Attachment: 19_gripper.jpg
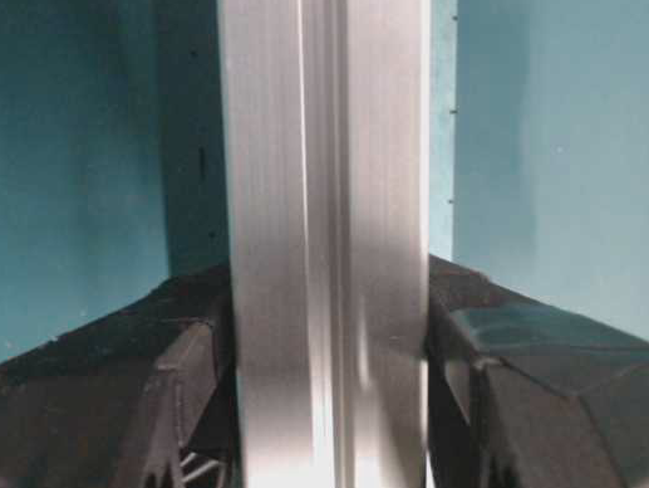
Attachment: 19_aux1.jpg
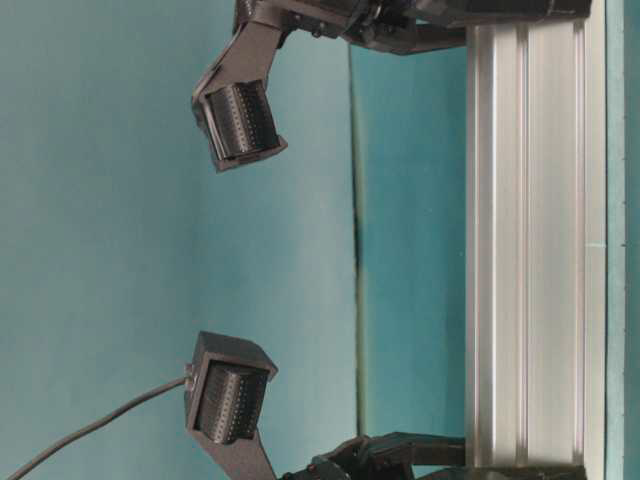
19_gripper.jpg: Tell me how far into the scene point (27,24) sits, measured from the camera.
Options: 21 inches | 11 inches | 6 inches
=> 6 inches
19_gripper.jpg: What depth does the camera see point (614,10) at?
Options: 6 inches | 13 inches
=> 6 inches
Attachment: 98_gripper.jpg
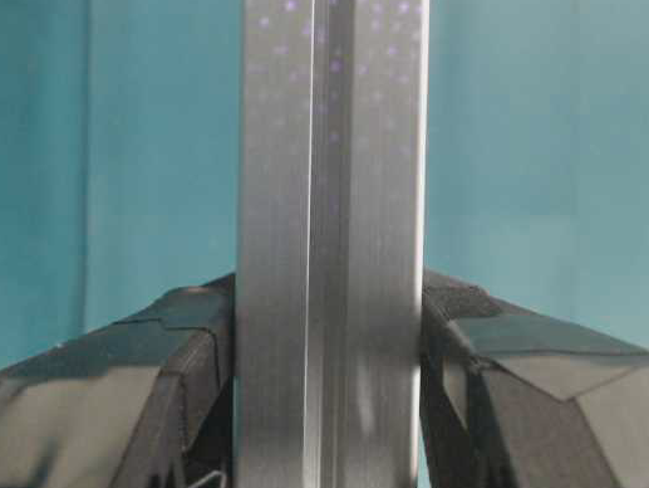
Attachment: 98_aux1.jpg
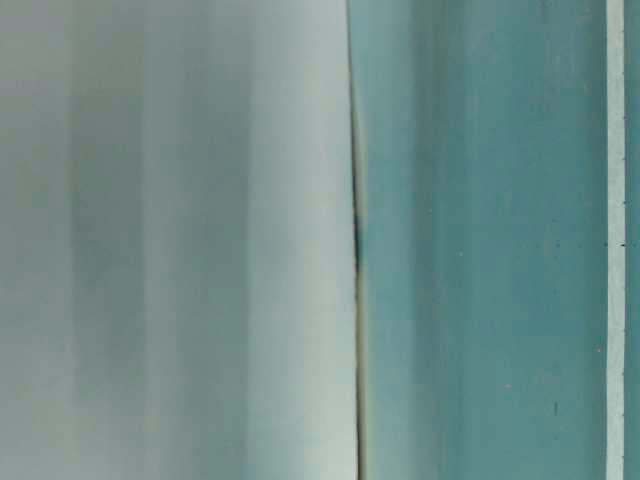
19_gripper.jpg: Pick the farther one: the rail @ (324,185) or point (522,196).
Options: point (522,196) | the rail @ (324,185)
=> point (522,196)
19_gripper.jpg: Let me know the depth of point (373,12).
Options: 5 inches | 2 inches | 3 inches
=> 5 inches
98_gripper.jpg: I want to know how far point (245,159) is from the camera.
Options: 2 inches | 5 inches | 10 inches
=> 5 inches
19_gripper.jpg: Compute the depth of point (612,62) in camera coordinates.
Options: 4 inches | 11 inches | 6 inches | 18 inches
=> 6 inches
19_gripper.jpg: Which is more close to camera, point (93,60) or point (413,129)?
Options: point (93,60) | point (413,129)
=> point (413,129)
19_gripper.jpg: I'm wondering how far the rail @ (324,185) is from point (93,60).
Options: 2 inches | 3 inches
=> 3 inches
